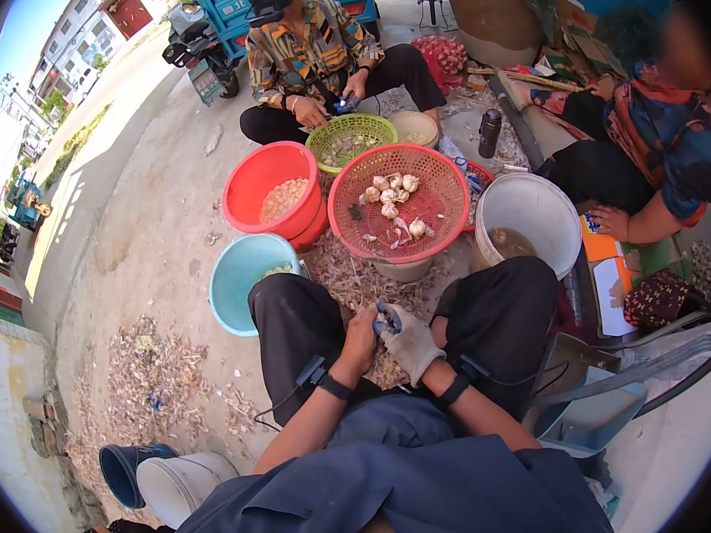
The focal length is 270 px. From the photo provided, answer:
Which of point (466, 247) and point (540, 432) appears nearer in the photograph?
point (540, 432)

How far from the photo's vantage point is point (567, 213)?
565 mm

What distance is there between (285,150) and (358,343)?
0.777 metres

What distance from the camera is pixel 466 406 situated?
37.2 centimetres

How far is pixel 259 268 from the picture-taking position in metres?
0.922

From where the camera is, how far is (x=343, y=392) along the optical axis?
1.408 feet

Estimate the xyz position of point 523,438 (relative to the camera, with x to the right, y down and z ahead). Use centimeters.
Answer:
(26.5, 27.4, 30.4)

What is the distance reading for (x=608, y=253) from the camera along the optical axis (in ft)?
1.751

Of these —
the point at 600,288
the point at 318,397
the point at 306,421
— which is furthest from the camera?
the point at 600,288

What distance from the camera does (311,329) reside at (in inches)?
19.23

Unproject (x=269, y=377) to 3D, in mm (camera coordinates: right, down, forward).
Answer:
(-163, 215, 475)

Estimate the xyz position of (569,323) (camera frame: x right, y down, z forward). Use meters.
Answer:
(0.653, 0.183, 0.633)

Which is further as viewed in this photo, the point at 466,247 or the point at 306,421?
the point at 466,247

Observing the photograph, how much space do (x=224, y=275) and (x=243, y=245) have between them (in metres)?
0.121

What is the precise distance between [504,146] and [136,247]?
2190 mm

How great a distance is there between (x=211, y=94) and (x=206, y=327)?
1.499 m

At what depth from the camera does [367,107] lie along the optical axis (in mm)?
1229

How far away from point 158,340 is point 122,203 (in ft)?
4.495

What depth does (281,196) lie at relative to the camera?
3.360 feet

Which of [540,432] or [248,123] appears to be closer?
[540,432]

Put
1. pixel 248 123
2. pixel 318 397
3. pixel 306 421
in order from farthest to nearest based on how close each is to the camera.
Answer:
pixel 248 123 > pixel 318 397 > pixel 306 421

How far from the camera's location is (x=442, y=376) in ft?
1.375

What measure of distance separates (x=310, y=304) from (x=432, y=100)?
0.872 meters
